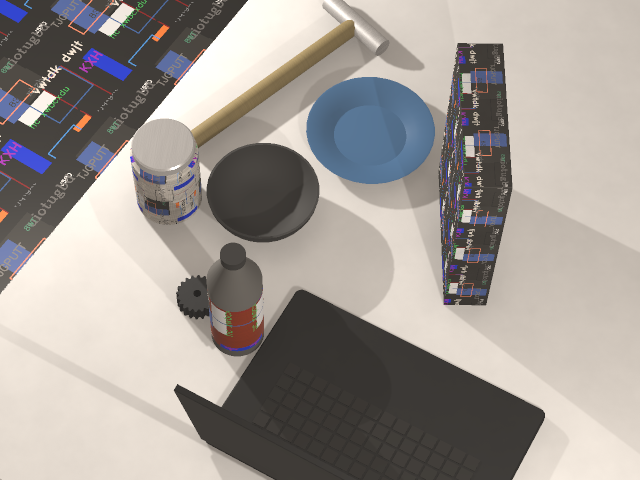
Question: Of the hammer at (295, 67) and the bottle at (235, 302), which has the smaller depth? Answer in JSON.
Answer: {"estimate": "bottle"}

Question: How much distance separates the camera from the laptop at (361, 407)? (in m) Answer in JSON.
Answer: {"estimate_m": 1.98}

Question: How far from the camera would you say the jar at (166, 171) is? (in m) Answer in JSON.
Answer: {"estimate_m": 2.00}

